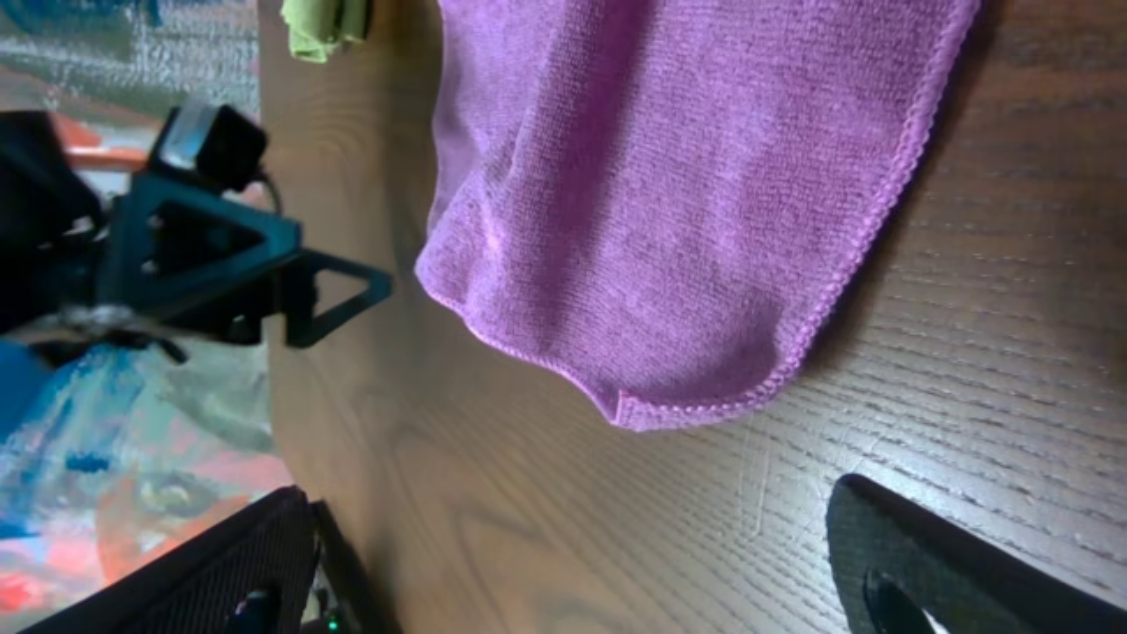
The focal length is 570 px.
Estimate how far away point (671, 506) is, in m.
0.19
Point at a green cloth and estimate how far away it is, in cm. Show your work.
Pixel: (314, 29)
Edges: (289, 31), (363, 31)
Apparent size = 363 − 289 = 74 px
True size ≈ 5.2 cm
Distance = focal length × true size / apparent size = 570 × 5.2 / 74 = 40.1 cm
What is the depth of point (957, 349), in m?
0.12
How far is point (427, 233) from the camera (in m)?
0.35
